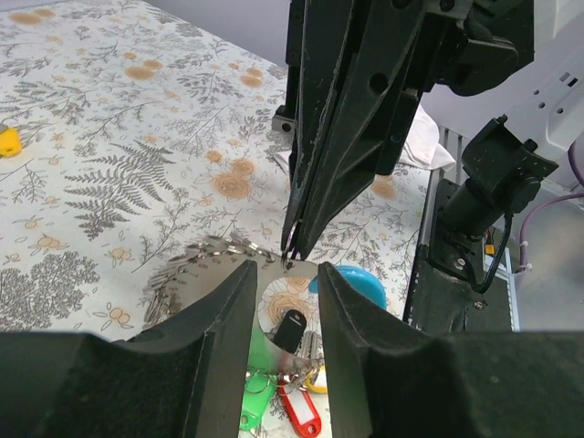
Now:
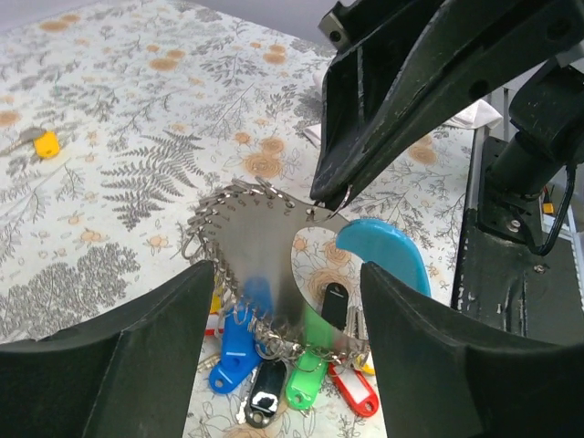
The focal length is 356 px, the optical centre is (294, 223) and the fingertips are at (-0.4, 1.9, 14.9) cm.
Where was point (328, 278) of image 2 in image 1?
[287, 302]
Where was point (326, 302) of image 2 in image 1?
[282, 326]
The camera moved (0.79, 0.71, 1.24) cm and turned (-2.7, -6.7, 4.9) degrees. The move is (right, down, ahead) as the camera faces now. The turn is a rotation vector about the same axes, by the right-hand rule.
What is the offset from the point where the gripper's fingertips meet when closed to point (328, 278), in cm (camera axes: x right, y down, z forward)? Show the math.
Match in image 1: (287, 302)
Lens distortion: small
Corrected for the turn = (287, 302) rotated by (2.7, 6.7, -4.9) degrees = (335, 283)
Disparity in x = 335 − 328 = 7 px, too small to triangulate
Depth by eye ≈ 32.4 cm
Right of the camera = (x − centre x) × depth ÷ focal length = (328 − 294) × 32.4 ÷ 356 = 3.1 cm
Down from the camera = (y − centre y) × depth ÷ focal length = (278 − 223) × 32.4 ÷ 356 = 5.0 cm
From the fingertips = (right, down, depth) − fingertips = (3.1, 5.0, 32.4) − (-0.4, 1.9, 14.9) = (3.5, 3.1, 17.5) cm
Between the fingers? no
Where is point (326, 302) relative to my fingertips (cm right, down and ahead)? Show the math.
Match in image 1: (282, 326)
Lens distortion: small
Corrected for the turn = (282, 326) rotated by (2.7, 6.7, -4.9) degrees = (332, 307)
Disparity in x = 332 − 326 = 6 px, too small to triangulate
Depth by eye ≈ 29.9 cm
Right of the camera = (x − centre x) × depth ÷ focal length = (326 − 294) × 29.9 ÷ 356 = 2.7 cm
Down from the camera = (y − centre y) × depth ÷ focal length = (302 − 223) × 29.9 ÷ 356 = 6.6 cm
From the fingertips = (right, down, depth) − fingertips = (2.7, 6.6, 29.9) − (-0.4, 1.9, 14.9) = (3.1, 4.7, 15.0) cm
Between the fingers? no
